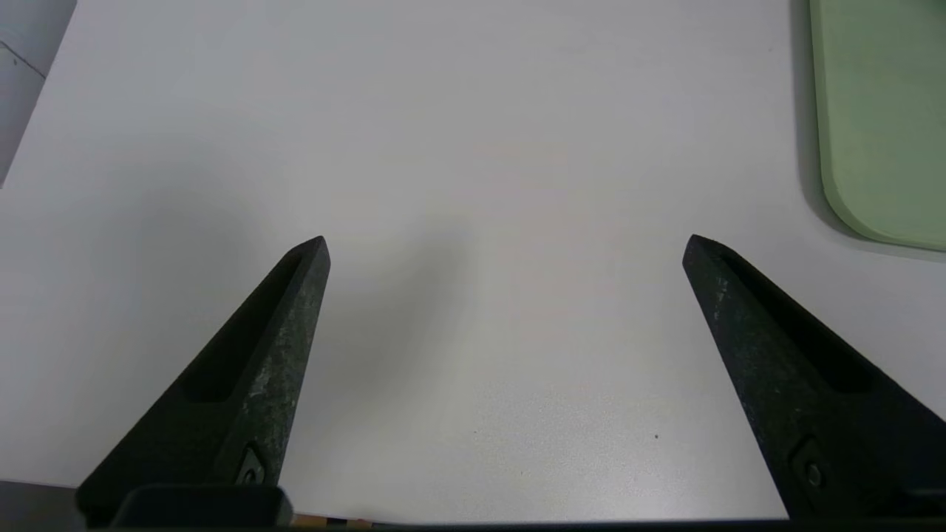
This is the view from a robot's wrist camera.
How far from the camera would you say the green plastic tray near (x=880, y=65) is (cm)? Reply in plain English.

It's about 29.7 cm away.

